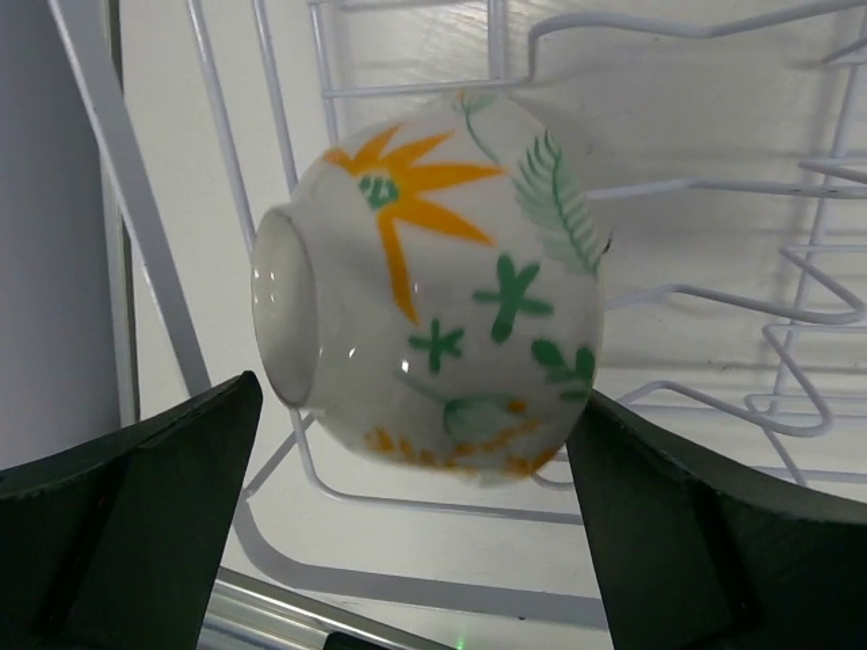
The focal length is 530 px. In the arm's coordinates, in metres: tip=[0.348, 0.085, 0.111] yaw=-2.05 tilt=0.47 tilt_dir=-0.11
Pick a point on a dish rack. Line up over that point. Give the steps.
Dish rack: pixel (766, 409)
Where the gripper would land: (461, 271)
Error right in the picture ≈ 0.143 m
Error up in the picture ≈ -0.055 m
Picture right, in the arm's axes = (cos(yaw), sin(yaw)) = (cos(-2.05), sin(-2.05)) = (-0.461, -0.887)
Picture up, in the arm's axes = (-sin(yaw), cos(yaw)) = (0.887, -0.461)
Move = error right * picture right + error up * picture up = 0.143 * (-0.461, -0.887) + (-0.055) * (0.887, -0.461) = (-0.115, -0.101) m
Target = tip + move = (0.348, 0.085) + (-0.115, -0.101) = (0.233, -0.016) m
Length of the move = sqrt((-0.115)^2 + (-0.101)^2) = 0.153 m
Lined up before moving (within 0.02 m)? 0.153 >= 0.02, so no
